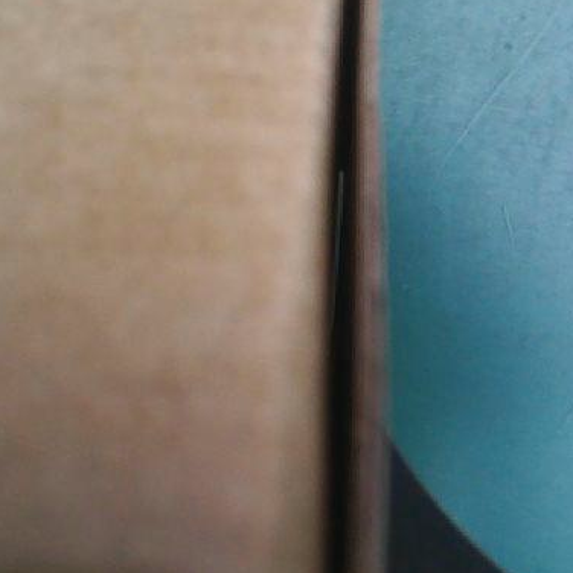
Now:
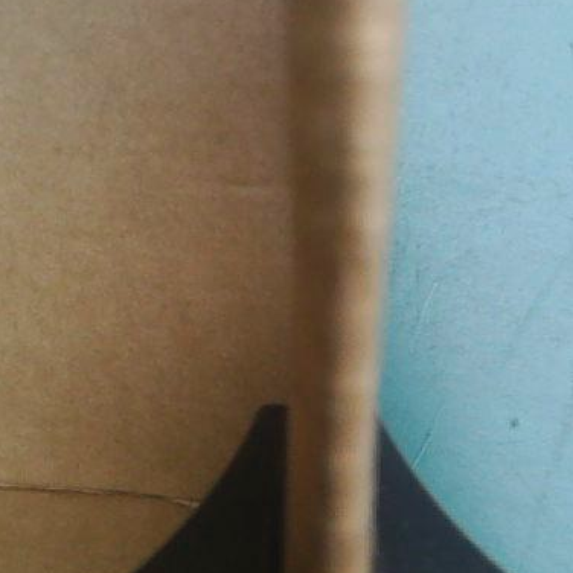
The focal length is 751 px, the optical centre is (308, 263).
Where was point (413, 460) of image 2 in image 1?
out of view
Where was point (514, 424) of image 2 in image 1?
out of view
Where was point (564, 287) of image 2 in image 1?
out of view
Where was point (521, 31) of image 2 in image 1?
out of view
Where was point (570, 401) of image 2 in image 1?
out of view
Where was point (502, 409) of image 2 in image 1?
out of view
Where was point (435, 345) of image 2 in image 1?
out of view
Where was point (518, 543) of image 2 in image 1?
out of view
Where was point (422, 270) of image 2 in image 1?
out of view
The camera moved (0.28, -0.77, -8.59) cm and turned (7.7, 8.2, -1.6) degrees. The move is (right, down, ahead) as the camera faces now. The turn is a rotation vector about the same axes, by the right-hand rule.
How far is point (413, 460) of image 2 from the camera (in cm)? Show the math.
In image 1: out of view, so can't triangulate
Depth by eye ≈ 32.6 cm
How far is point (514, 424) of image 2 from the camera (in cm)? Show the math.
In image 1: out of view, so can't triangulate
Depth by eye ≈ 32.6 cm
